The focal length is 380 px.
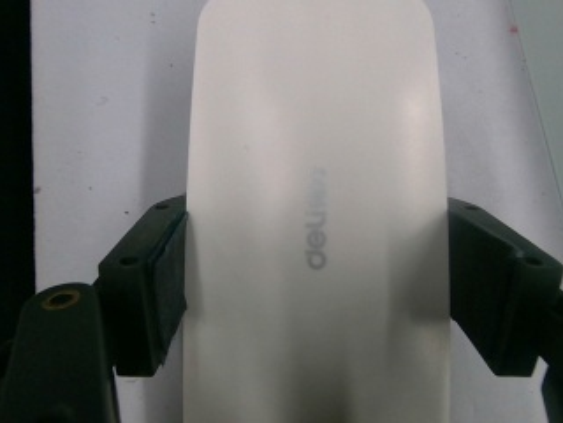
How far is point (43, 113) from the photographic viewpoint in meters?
0.120

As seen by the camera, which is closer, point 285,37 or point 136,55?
point 285,37

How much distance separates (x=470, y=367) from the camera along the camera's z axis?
0.424ft

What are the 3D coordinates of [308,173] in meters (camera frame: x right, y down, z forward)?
(0.006, -0.008, 0.086)

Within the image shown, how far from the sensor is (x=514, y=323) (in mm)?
71

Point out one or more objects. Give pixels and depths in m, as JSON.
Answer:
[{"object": "white eraser", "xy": [317, 212], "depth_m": 0.085}]

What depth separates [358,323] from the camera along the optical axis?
0.085 metres

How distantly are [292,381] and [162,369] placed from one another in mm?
47

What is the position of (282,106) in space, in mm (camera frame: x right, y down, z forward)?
(0, -24, 86)

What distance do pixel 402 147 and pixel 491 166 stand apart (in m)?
0.081

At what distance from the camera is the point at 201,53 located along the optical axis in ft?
0.288

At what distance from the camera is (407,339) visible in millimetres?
85

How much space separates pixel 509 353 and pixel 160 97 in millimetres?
120

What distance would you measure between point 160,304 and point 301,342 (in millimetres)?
33

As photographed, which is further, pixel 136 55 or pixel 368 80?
pixel 136 55

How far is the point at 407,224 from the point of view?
8.5cm

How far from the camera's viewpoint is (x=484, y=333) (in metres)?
0.078
